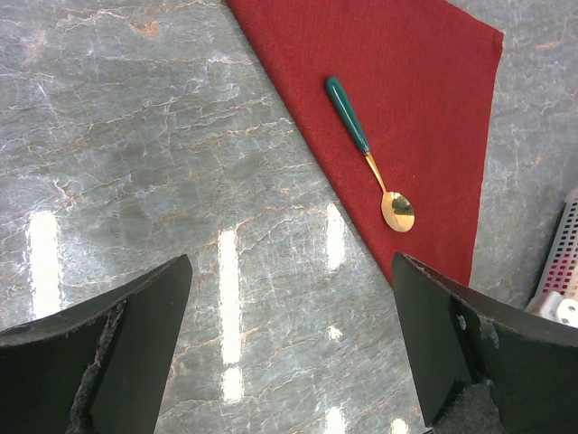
### Distance of the spoon near (x=368, y=154) from the lens?
0.375 m

### Depth check: is the napkin near (x=405, y=90) in front of pixel (x=68, y=146) from the camera's point of view?
No

### Compute the depth of pixel (x=497, y=284) in camera coordinates.
0.519 m

